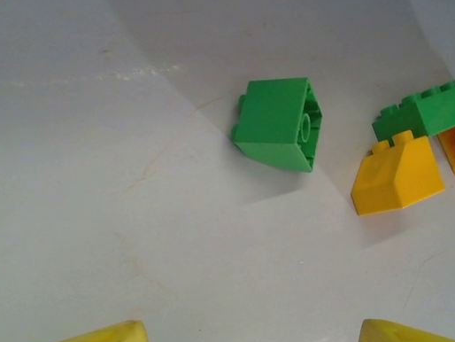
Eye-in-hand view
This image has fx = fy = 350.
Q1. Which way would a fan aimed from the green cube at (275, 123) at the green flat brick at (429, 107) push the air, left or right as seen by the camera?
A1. right

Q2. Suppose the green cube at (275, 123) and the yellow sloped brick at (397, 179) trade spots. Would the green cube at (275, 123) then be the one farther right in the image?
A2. yes

